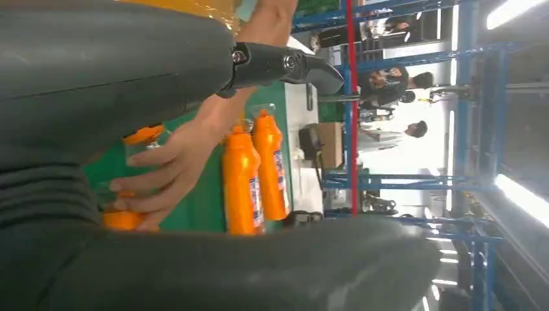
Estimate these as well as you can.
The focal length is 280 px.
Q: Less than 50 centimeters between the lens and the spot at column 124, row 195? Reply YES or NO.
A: YES
